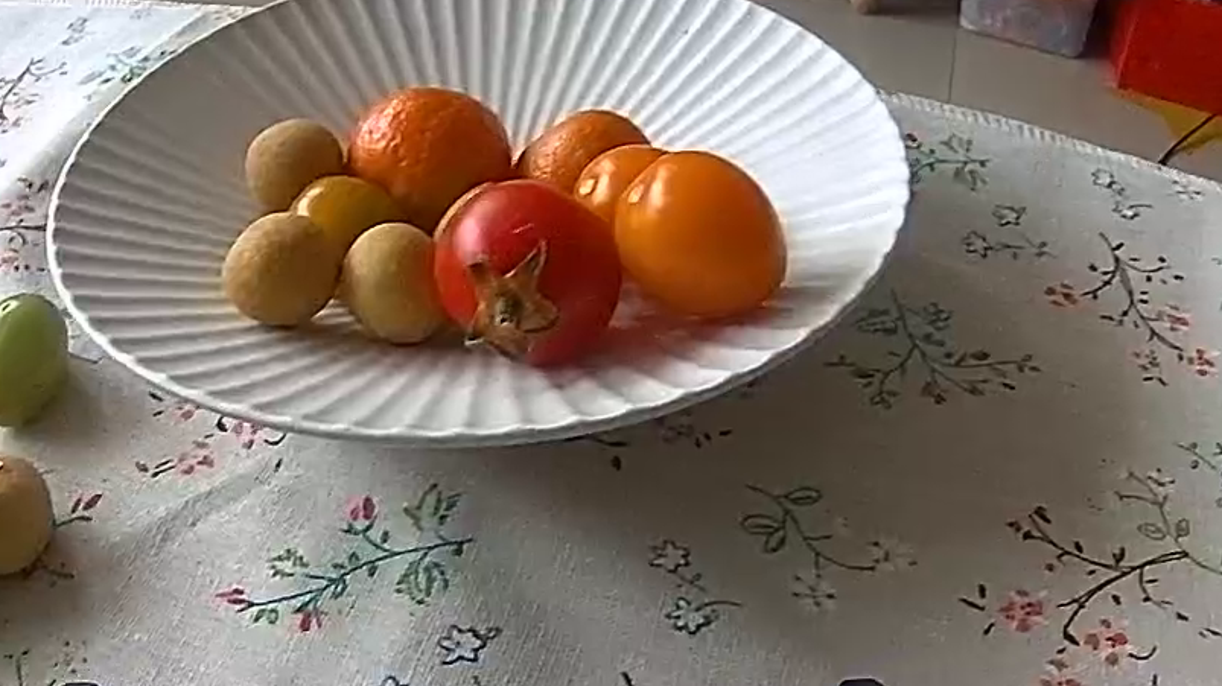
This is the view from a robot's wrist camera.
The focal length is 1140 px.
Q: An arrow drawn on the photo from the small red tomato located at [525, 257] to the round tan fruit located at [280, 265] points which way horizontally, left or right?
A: left
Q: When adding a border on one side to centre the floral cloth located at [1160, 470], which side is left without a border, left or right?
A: left
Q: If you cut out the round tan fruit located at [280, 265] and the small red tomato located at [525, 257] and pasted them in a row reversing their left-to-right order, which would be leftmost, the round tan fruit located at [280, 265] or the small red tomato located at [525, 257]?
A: the small red tomato
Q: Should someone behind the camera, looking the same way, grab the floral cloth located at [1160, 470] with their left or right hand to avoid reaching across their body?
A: right
